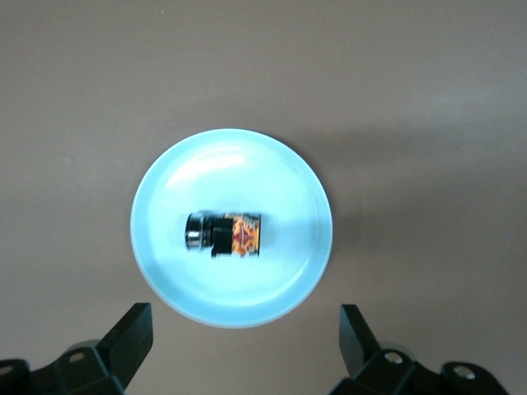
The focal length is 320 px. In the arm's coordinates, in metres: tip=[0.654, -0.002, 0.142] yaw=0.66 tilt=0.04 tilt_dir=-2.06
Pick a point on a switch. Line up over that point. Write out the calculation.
Switch: pixel (235, 234)
Going straight down, the gripper lands at: (260, 254)
Gap right in the picture ~ -0.022 m
Gap up in the picture ~ 0.019 m
Picture right, in the arm's axes = (cos(yaw), sin(yaw)) = (cos(0.66), sin(0.66)) = (0.790, 0.613)
Picture up, in the arm's axes = (-sin(yaw), cos(yaw)) = (-0.613, 0.790)
Move = gap right * picture right + gap up * picture up = -0.022 * (0.790, 0.613) + 0.019 * (-0.613, 0.790) = (-0.029, 0.002) m
Target = tip + move = (0.654, -0.002) + (-0.029, 0.002) = (0.625, 0.000) m
Length of the move = sqrt((-0.029)**2 + 0.002**2) = 0.029 m
Lined up before moving (within 0.02 m)? 0.029 >= 0.02, so no
